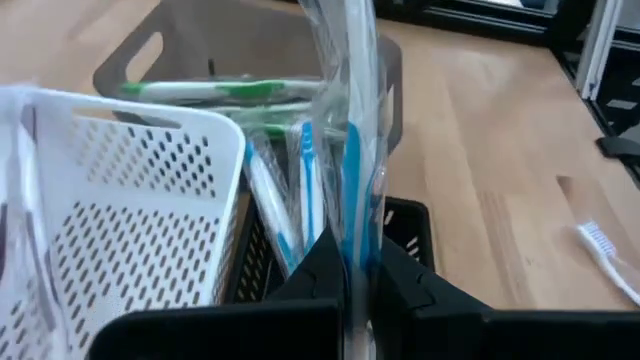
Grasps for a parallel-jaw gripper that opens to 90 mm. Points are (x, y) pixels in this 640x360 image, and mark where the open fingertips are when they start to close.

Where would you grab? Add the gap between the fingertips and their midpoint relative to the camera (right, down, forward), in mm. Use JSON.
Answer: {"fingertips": [[567, 251], [610, 225]], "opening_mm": 66, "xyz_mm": [233, 48, 279]}

